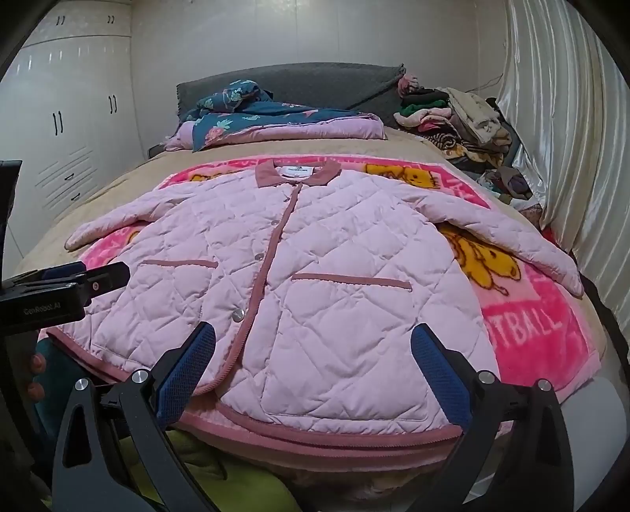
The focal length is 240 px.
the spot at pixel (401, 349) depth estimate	203 millimetres
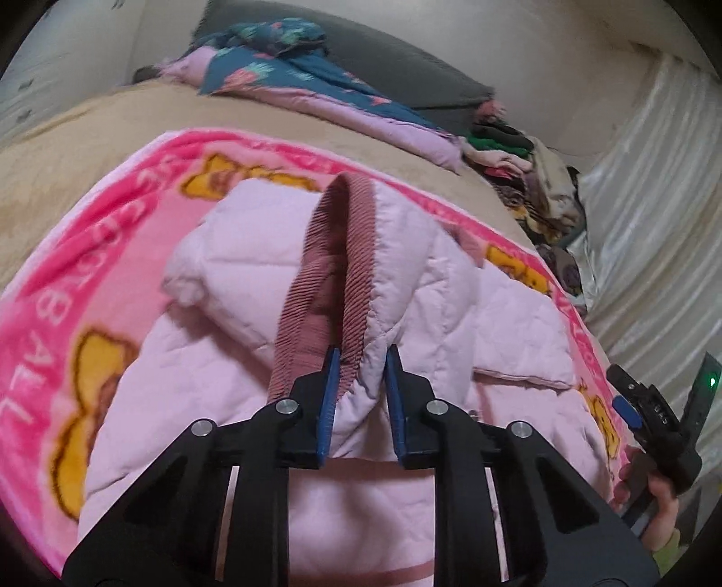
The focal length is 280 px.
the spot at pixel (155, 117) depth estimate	509 millimetres
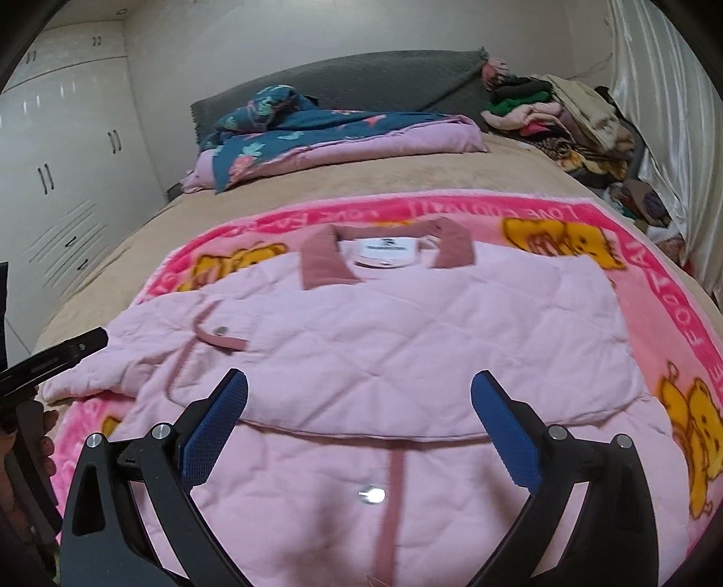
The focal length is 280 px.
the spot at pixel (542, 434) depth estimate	62 millimetres
